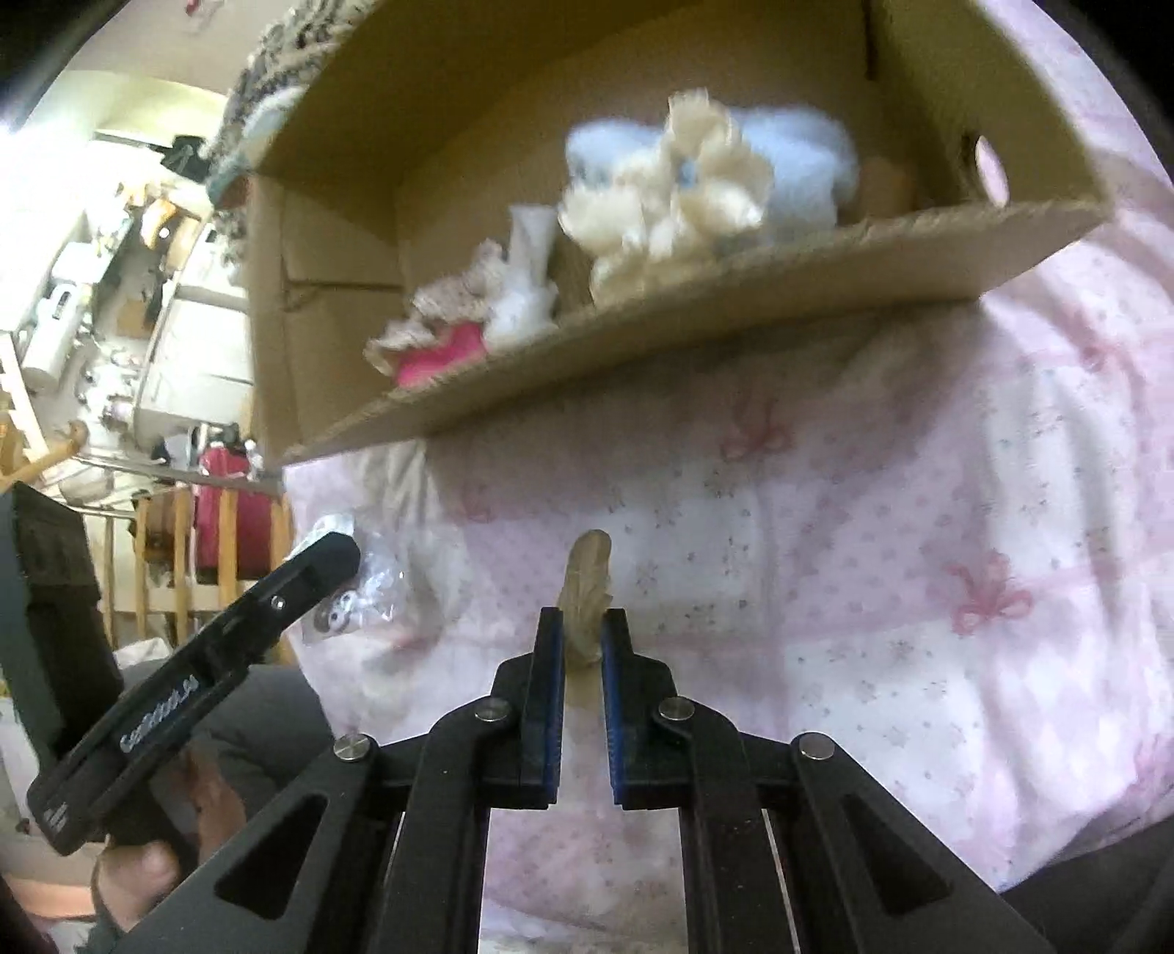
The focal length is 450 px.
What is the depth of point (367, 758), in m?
0.065
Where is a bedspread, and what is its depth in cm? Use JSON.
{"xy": [881, 529], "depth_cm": 10.6}
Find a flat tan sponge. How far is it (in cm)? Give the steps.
Location: (585, 595)
Edges: (573, 664), (596, 529)
Apparent size = √((596 - 573)² + (664 - 529)²) = 137 px
True size ≈ 3.9 cm
Depth = focal length × true size / apparent size = 450 × 3.9 / 137 = 12.8 cm
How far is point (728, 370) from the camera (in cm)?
14.0
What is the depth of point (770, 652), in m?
0.121
